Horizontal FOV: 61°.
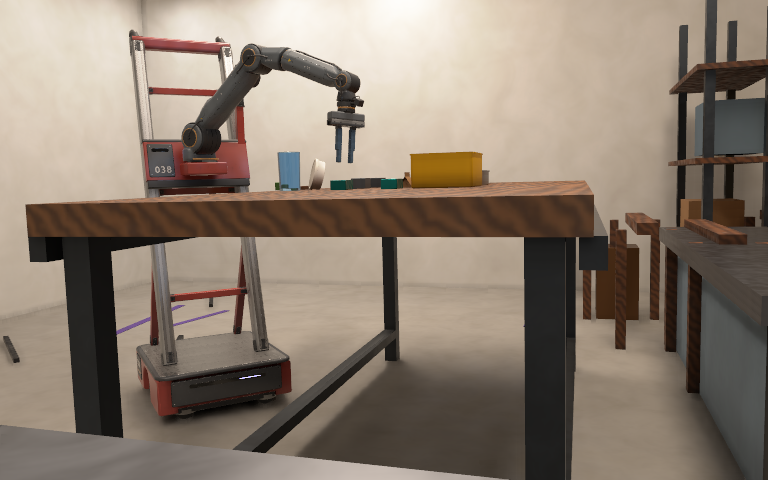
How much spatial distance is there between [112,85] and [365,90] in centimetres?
220.3

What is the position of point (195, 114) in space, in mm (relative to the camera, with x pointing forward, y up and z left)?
(5927, 1145, 1720)

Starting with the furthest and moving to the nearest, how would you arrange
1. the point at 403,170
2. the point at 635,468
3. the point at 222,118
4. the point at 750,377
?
the point at 403,170, the point at 222,118, the point at 635,468, the point at 750,377

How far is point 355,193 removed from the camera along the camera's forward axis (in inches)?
55.40

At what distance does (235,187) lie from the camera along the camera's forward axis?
287.7 cm

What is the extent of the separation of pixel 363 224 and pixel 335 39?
4.78 metres

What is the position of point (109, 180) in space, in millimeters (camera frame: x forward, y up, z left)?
(5587, 512, 2361)

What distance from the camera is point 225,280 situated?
236.34 inches

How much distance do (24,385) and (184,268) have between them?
10.294 ft

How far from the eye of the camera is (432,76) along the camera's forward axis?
526.7 cm

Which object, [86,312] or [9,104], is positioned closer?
[86,312]

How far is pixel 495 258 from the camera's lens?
5261 millimetres

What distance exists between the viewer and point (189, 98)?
5.93m

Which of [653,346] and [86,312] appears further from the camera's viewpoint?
[653,346]

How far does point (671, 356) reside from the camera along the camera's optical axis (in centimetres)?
321.2

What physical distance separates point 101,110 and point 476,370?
4.10 m

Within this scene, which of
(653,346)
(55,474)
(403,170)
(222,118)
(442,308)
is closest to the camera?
(55,474)

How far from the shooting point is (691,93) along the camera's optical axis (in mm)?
4732

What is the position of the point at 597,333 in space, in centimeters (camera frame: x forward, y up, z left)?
(371.4, -53.5, -122.1)

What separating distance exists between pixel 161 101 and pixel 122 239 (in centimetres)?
499.4

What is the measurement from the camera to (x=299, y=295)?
17.080 feet

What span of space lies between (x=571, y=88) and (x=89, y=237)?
4.40 meters
